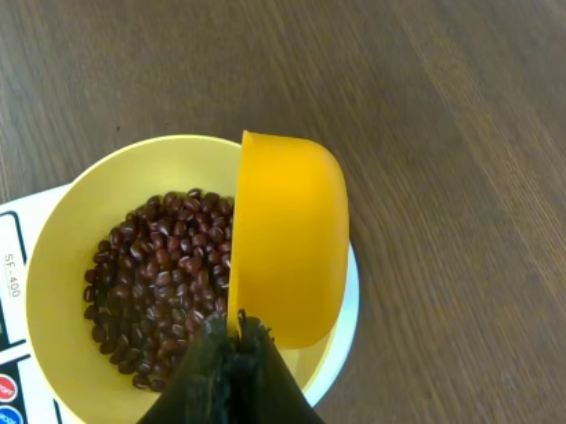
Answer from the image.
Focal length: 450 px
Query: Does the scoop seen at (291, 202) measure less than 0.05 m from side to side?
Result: Yep.
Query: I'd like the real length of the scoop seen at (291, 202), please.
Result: Approx. 0.056 m.
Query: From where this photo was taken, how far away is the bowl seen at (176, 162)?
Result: Approx. 0.203 m.
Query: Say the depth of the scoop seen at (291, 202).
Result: Approx. 0.117 m.
